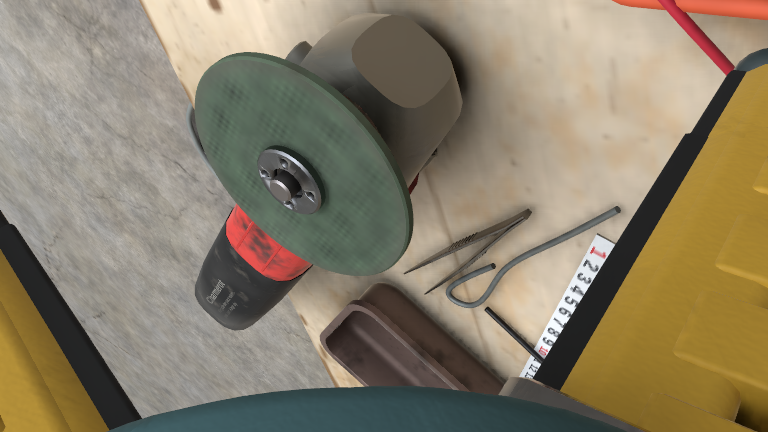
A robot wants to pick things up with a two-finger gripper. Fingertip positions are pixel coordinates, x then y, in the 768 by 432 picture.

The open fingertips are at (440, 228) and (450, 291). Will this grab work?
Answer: No

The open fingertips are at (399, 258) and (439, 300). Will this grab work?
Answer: No

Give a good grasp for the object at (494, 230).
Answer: [[414, 227], [480, 294]]

